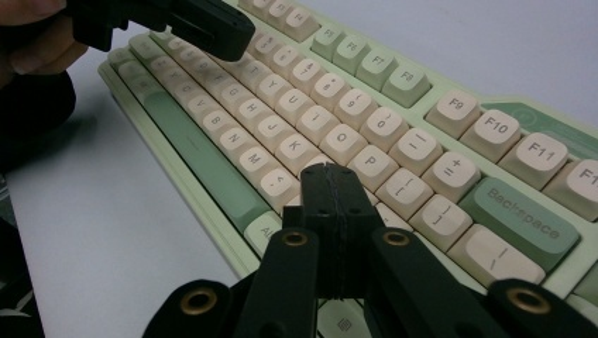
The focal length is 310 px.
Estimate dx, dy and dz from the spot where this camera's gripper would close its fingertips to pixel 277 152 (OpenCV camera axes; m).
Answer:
(-0.020, -0.015, 0.043)

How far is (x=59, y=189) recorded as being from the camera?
0.674ft

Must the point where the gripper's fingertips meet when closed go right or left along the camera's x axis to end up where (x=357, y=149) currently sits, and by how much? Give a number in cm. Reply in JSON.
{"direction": "right", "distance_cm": 1.9}

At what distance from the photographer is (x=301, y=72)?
17.4 cm

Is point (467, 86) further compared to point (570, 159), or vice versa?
point (467, 86)

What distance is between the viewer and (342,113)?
157 mm

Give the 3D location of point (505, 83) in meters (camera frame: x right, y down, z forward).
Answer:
(0.127, -0.052, 0.187)

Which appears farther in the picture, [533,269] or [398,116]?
[398,116]

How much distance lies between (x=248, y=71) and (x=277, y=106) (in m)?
0.035

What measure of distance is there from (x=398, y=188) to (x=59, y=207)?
209mm

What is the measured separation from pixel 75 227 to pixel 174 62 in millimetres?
123

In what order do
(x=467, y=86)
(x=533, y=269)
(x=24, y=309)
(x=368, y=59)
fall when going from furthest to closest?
(x=24, y=309), (x=467, y=86), (x=368, y=59), (x=533, y=269)

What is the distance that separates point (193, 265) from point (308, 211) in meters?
0.109

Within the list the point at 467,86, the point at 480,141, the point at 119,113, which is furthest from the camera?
the point at 119,113

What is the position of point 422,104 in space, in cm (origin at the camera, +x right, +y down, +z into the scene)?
(6.2, -3.2, 15.4)

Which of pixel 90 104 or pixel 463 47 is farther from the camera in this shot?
pixel 90 104

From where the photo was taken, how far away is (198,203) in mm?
155

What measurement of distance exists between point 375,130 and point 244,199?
0.229 feet

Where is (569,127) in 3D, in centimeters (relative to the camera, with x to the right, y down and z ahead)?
(11.7, -1.8, 13.2)

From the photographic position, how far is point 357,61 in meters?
0.170

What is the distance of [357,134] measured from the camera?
5.81 inches

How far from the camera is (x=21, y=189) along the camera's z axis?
0.211 meters

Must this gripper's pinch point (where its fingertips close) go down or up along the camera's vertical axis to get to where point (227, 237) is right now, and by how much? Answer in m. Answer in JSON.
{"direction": "down", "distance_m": 0.025}

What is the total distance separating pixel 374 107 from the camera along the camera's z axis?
0.153 metres

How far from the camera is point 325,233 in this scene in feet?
0.248

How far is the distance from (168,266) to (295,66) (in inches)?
5.16

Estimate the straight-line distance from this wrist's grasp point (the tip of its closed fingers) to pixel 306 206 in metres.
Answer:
0.033
